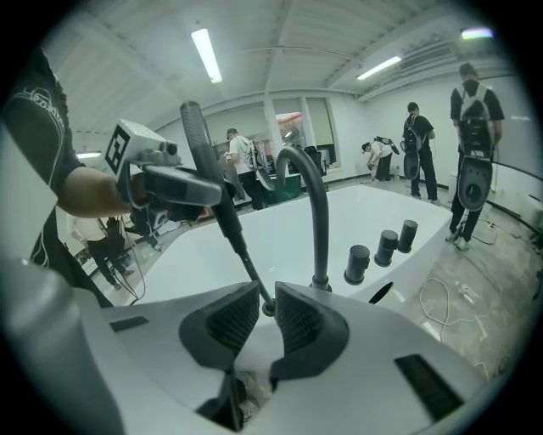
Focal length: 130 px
viewer distance to the spot at <321, 262> (m): 0.2
3D distance between the spot at <321, 262> and the spot at <278, 130> (m): 3.5
estimated depth of the spot at <334, 247> (m): 0.9
the spot at <193, 226> distance from lens (m): 2.8
Euclidean the spot at <193, 226>–the spot at <334, 247> (m): 3.0
the spot at <193, 224> to the spot at <253, 132> straight line (m): 2.7
